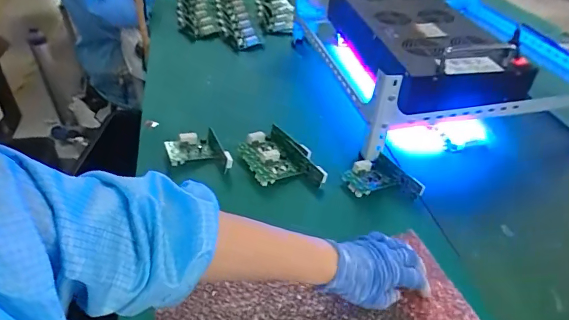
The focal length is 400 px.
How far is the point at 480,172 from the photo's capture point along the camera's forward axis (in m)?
0.786

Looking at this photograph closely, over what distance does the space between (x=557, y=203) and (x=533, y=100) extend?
0.858ft

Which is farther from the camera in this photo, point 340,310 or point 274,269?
point 340,310

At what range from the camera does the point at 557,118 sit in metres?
0.713

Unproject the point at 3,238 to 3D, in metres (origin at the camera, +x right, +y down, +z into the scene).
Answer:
(-0.157, 0.044, 0.223)

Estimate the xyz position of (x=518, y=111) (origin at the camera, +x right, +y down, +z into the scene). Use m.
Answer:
(0.406, -0.084, 0.692)

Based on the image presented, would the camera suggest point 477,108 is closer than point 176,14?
Yes

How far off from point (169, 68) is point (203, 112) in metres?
0.239

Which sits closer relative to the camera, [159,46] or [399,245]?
[399,245]

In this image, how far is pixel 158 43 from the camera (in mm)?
1395

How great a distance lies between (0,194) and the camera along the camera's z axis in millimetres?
232

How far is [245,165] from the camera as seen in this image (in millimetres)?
704

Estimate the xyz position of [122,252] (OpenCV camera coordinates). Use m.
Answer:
(-0.136, 0.078, 0.335)

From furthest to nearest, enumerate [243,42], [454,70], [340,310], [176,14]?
1. [176,14]
2. [243,42]
3. [454,70]
4. [340,310]

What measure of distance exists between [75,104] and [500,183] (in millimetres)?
1115

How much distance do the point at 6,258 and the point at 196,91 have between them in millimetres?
1128

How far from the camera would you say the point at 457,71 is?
649 millimetres

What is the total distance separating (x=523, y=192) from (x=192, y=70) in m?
0.999

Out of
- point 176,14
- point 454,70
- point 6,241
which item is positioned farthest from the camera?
point 176,14

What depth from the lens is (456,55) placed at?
64.0 cm

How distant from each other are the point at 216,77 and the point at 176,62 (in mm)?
213

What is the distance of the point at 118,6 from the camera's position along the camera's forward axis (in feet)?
3.627

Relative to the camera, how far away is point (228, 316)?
0.479 m
